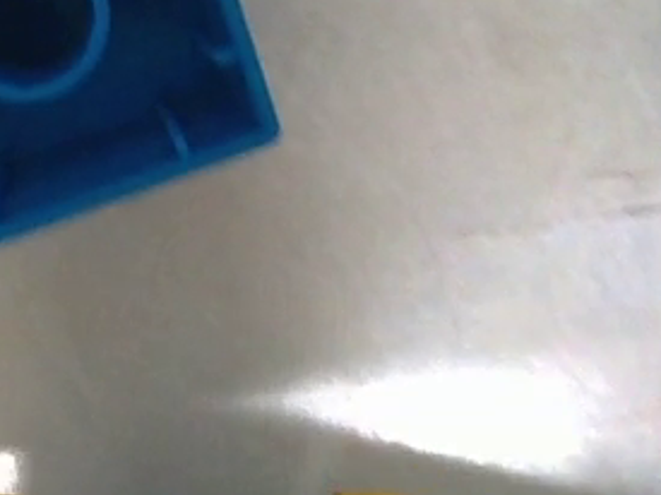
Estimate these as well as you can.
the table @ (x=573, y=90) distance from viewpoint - 10.6 cm.
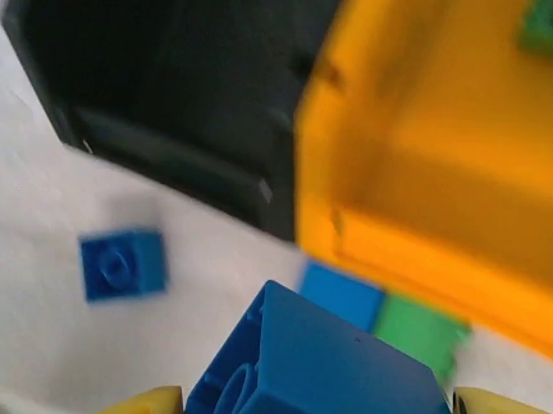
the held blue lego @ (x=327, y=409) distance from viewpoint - 6.6 cm.
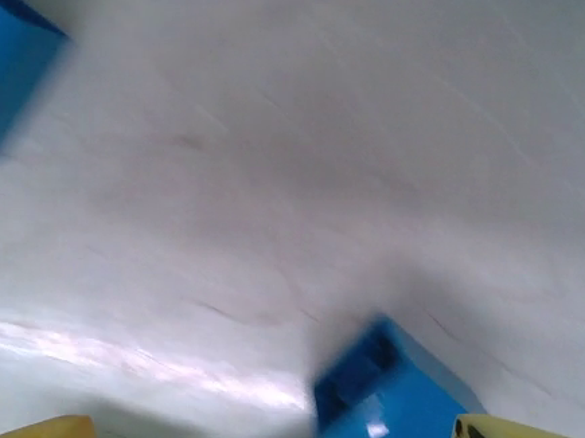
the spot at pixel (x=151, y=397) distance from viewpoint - 15.4 cm.
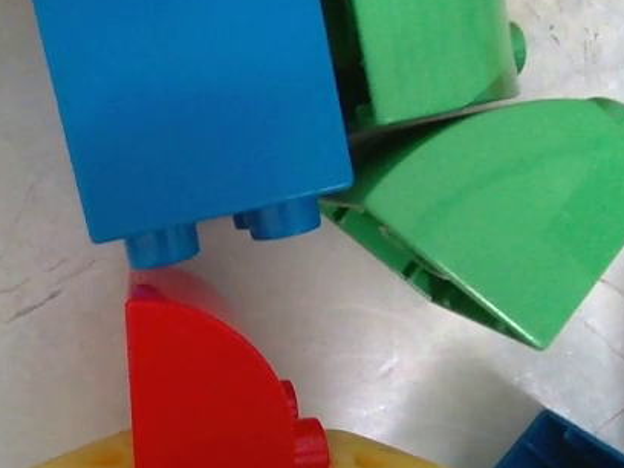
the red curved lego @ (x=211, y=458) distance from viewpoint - 6.9 cm.
